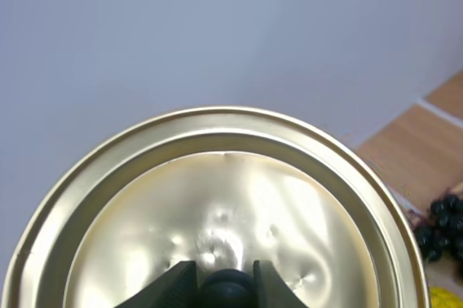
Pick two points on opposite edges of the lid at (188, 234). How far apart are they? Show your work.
True size ≈ 16.3 cm
Edge pixels: (31, 220), (419, 256)
Size in pixels = √((419 - 31)² + (256 - 220)²) = 390 px
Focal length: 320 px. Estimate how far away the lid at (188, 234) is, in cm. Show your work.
Depth = focal length × true size / size in pixels = 320 × 16.3 / 390 = 13.4 cm
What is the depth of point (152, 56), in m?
0.24
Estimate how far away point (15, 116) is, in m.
0.21
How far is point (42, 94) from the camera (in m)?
0.21
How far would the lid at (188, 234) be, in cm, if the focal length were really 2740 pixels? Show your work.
Depth = focal length × true size / size in pixels = 2740 × 16.3 / 390 = 114.5 cm
